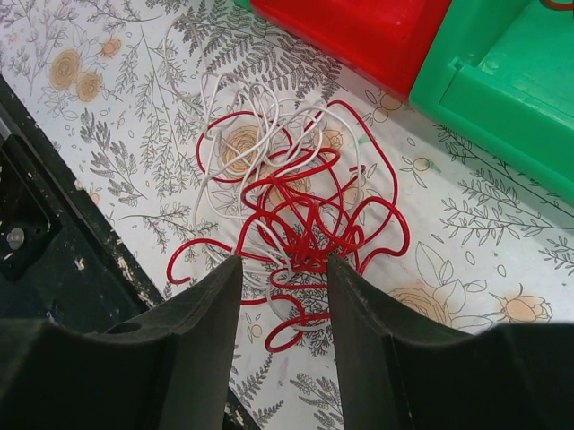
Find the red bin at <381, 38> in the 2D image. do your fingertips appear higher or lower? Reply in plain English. In the 2D image, the fingertips appear lower than the red bin at <381, 38>.
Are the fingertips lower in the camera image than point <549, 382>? No.
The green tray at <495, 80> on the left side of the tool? No
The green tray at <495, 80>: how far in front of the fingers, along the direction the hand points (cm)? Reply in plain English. Measured along the approach axis, the fingertips are short of the green tray at <495, 80> by 6 centimetres.
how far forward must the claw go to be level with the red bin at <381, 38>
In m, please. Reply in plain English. To be level with the red bin at <381, 38>, the gripper must still advance 0.10 metres.
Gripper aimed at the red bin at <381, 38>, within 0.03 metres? No
